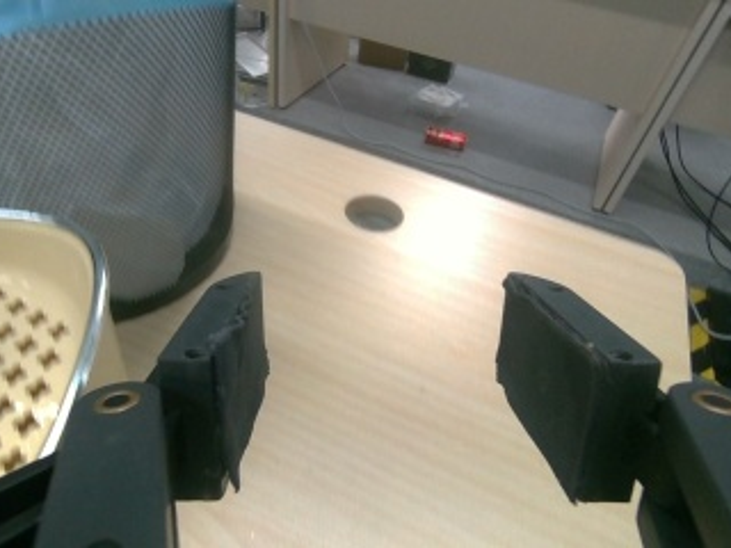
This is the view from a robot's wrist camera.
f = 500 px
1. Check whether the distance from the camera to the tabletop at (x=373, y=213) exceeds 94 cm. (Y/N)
N
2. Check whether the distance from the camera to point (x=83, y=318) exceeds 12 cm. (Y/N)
Y
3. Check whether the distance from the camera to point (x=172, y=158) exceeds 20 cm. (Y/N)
Y
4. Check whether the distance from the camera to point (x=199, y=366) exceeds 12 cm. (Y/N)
N
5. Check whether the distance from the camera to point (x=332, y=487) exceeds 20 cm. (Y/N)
Y
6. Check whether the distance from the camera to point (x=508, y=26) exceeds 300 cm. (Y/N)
N
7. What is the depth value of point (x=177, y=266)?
31.3 cm
